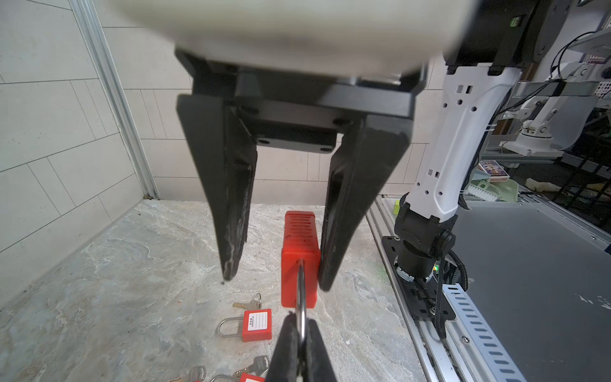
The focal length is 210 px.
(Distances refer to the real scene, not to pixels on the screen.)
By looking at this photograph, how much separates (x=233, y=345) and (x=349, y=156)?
35.5cm

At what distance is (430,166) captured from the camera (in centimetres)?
32.5

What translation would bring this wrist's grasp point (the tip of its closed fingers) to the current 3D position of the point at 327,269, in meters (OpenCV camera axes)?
(0.017, -0.021, 0.010)

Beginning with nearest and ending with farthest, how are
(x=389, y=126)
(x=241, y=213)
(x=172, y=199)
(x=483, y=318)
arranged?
1. (x=389, y=126)
2. (x=241, y=213)
3. (x=483, y=318)
4. (x=172, y=199)

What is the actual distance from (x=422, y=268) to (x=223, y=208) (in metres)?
0.43

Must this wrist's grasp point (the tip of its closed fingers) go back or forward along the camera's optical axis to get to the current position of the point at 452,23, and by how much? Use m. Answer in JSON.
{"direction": "back", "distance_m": 0.061}

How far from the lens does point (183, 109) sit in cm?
8.0

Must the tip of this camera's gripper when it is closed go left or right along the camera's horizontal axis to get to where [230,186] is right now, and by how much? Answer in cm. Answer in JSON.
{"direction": "left", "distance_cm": 2.7}

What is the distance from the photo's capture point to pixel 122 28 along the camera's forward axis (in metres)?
0.55

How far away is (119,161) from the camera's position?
0.64 m

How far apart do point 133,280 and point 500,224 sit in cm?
90.9

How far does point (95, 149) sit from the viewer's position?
569mm

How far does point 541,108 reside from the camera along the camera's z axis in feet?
3.10

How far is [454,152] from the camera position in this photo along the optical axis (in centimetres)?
29.6

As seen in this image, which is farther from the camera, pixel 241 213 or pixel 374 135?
pixel 241 213

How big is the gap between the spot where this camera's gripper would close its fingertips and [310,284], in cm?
2.7

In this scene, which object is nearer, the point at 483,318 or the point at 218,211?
the point at 218,211

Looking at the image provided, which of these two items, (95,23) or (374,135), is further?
(95,23)

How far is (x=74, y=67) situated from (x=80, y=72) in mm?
16

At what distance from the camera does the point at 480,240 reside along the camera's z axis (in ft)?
1.74

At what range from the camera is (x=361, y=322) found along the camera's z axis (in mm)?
364

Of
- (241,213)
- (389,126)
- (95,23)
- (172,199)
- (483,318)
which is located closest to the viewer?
(389,126)

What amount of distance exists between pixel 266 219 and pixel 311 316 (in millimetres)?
299

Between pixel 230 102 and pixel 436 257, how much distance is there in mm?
418

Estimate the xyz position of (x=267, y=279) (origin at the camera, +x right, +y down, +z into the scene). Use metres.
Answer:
(-0.055, 0.147, 0.440)

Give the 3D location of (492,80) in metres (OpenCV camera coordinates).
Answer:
(0.227, -0.131, 0.244)

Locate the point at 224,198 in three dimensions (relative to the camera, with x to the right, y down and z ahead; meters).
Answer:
(-0.030, -0.002, 0.091)
